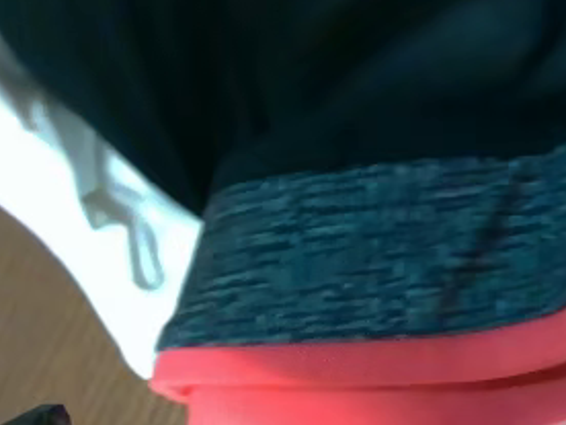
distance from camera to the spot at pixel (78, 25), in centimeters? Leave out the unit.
20.4
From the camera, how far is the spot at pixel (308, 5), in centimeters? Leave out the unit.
18.6
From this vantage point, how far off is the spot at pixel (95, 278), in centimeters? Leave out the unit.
23.4
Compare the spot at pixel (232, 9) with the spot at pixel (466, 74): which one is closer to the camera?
spot at pixel (466, 74)
